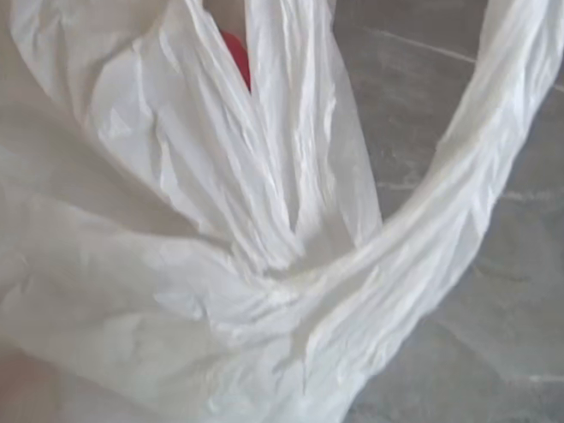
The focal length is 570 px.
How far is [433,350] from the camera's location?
37.3cm

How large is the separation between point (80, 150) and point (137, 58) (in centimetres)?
3.3

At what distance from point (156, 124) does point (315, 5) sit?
0.056 metres

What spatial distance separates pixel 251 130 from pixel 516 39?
0.070m

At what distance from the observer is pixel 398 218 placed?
0.151m

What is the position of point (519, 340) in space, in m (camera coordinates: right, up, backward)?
(0.152, -0.076, -0.400)

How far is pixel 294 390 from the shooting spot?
0.160 metres

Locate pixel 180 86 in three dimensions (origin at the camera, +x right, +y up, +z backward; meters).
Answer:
(-0.028, 0.032, -0.151)

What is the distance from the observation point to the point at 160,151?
0.504 feet

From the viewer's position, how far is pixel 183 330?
156mm

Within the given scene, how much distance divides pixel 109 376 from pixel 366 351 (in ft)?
0.235

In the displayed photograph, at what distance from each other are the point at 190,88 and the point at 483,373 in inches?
11.81

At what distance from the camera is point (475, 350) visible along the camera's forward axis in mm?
385

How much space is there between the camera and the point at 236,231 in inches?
6.13

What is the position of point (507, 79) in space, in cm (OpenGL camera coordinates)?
(5.5, 3.1, -14.5)

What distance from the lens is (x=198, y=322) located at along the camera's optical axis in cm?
15.5

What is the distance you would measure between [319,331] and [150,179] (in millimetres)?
58

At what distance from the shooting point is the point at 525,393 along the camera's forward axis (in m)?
0.387
